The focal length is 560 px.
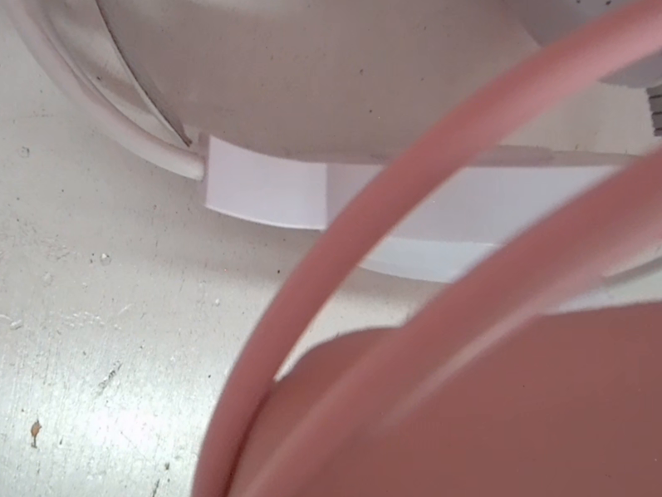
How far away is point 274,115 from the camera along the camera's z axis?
21.2cm

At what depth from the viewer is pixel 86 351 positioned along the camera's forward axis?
0.20 meters

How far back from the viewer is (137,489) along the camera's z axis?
22.2 centimetres

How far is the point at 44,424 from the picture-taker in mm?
198

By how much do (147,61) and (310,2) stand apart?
0.209 feet

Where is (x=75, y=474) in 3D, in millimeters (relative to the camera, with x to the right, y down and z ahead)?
(-103, 86, 208)

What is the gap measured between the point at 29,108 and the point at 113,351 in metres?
0.09

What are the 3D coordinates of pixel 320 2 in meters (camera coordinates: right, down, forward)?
(-0.006, -0.085, 0.210)

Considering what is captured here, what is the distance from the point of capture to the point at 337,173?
158 millimetres

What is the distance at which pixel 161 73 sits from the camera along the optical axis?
0.621ft

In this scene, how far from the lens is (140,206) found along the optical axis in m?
0.20

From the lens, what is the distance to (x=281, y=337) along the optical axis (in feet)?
0.25

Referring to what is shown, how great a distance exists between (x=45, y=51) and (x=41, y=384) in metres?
0.11

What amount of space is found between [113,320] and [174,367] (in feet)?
0.10

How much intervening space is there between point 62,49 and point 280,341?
14.4cm

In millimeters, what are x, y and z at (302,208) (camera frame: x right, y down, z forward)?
(-9, -11, 161)

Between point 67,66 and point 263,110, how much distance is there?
0.07 meters

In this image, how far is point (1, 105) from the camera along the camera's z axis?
0.17 metres
